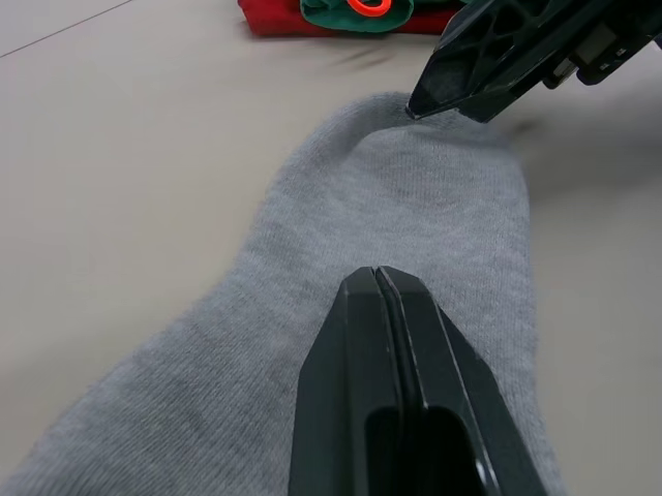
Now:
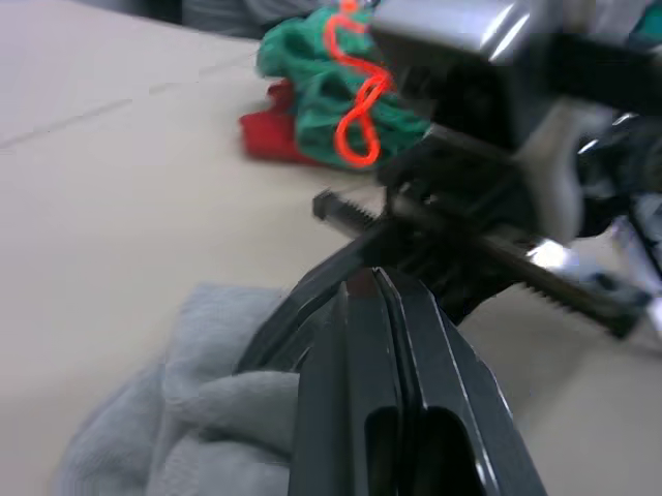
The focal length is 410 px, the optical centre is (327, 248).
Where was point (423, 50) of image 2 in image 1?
out of view
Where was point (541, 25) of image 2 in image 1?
out of view
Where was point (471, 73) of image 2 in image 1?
out of view
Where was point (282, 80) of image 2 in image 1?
out of view
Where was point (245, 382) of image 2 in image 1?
moved
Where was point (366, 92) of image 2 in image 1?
out of view
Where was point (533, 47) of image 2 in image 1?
out of view
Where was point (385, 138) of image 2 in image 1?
out of view
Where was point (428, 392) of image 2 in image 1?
on the gripper
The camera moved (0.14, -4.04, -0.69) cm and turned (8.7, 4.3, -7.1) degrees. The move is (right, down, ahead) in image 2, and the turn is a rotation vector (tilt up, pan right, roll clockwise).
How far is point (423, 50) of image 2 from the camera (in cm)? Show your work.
Match in image 1: out of view, so can't triangulate
Depth by eye ≈ 9.4 cm
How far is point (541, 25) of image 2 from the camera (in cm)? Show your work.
Match in image 1: out of view, so can't triangulate
Depth by eye ≈ 8.5 cm
